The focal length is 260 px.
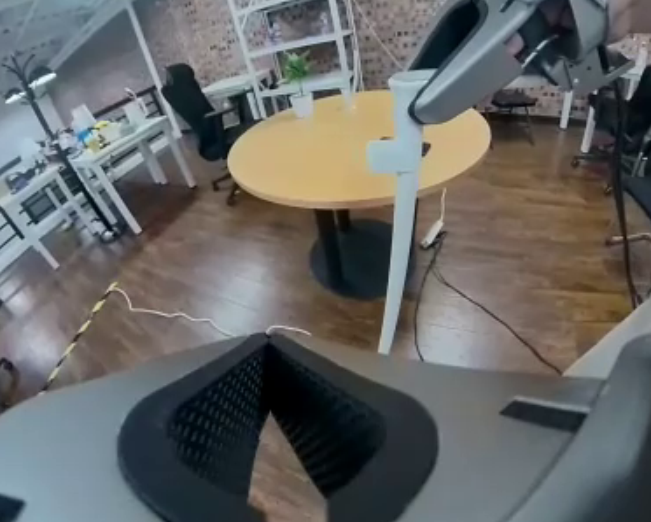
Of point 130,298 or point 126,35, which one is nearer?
point 130,298

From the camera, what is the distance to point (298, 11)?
78.58 inches

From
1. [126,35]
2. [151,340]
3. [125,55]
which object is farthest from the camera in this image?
[125,55]

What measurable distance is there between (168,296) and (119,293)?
42.0 cm

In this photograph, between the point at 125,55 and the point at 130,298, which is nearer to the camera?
the point at 130,298

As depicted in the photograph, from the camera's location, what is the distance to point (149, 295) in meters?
1.415

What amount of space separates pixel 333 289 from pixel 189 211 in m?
1.448

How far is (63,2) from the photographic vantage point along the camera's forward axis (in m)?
1.339

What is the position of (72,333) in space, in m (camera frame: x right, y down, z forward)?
(-1.524, 0.563, 1.212)

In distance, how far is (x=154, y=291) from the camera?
4.697 feet

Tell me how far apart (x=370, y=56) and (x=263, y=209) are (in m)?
2.002

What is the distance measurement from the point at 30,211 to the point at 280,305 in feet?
12.222

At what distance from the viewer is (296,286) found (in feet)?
4.590

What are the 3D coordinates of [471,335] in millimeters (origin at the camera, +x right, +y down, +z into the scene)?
(621, 330, 1115)

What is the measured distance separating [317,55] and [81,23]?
4.859 metres

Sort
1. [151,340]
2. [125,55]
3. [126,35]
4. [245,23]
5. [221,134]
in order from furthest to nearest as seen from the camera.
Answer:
[125,55], [126,35], [245,23], [221,134], [151,340]

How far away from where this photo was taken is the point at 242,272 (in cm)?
149.2

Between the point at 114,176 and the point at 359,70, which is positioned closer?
the point at 359,70

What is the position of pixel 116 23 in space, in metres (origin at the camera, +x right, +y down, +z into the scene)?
(-3.286, -3.762, 2.256)

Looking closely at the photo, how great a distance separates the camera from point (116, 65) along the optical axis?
9.441 feet

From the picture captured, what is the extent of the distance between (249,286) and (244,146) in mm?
779

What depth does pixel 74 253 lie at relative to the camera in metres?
1.764

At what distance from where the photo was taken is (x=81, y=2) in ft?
5.263
